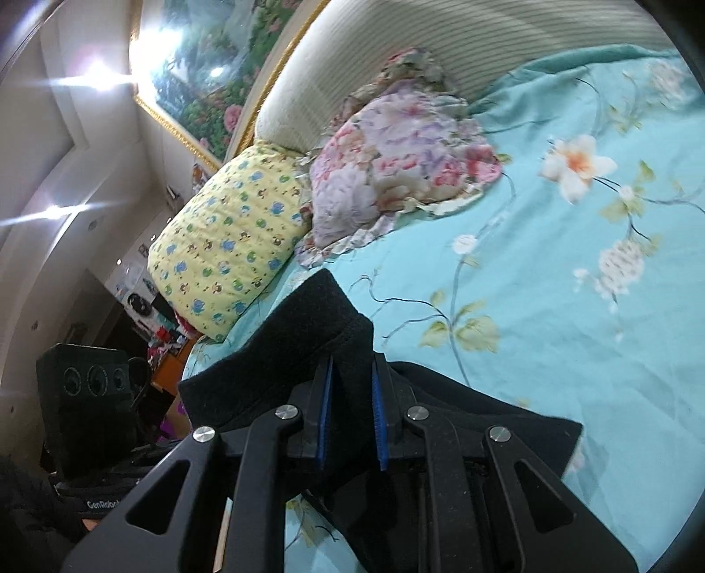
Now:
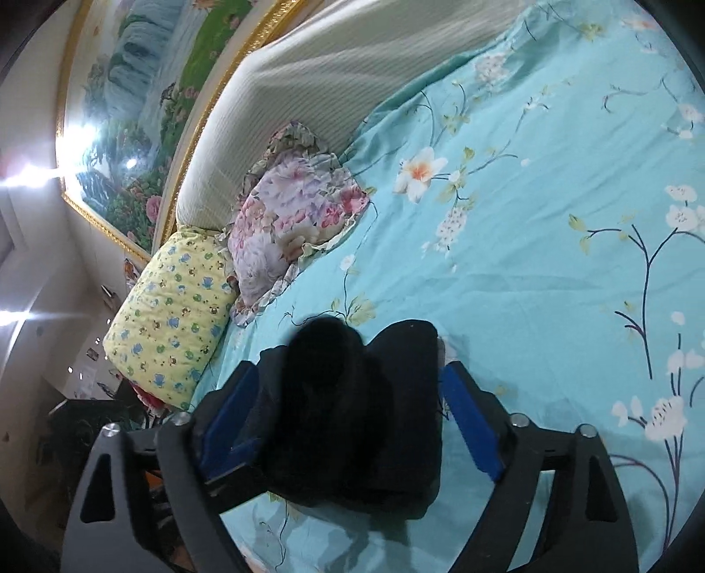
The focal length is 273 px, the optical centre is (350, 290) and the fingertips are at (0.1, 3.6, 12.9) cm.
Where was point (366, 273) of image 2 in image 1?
[491, 273]
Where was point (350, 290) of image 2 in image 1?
[463, 287]
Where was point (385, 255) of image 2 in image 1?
[522, 260]
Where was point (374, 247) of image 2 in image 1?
[507, 239]
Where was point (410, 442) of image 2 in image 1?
out of view
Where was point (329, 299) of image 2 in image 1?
[430, 286]
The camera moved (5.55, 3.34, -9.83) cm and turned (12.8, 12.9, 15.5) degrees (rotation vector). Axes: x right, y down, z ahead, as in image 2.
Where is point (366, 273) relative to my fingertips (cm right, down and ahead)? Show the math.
Match in image 1: (491, 273)
Lens distortion: too large to triangulate
Estimated depth ≈ 35.3 cm
Right of the camera = (x − centre x) × depth / focal length = (366 − 350) × 35.3 / 273 = 2.1 cm
Down from the camera = (y − centre y) × depth / focal length = (273 − 290) × 35.3 / 273 = -2.2 cm
From the fingertips = (right, down, depth) − fingertips = (2.1, -2.2, 35.3) − (0.1, 3.6, 12.9) = (2.0, -5.8, 22.4) cm
Between the fingers? no
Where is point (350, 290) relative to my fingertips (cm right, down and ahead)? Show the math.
Match in image 1: (463, 287)
Lens distortion: too large to triangulate
Estimated depth ≈ 36.3 cm
Right of the camera = (x − centre x) × depth / focal length = (350 − 350) × 36.3 / 273 = 0.0 cm
Down from the camera = (y − centre y) × depth / focal length = (290 − 290) × 36.3 / 273 = 0.0 cm
From the fingertips = (right, down, depth) − fingertips = (0.0, 0.0, 36.3) − (0.1, 3.6, 12.9) = (-0.1, -3.6, 23.4) cm
Between the fingers? no
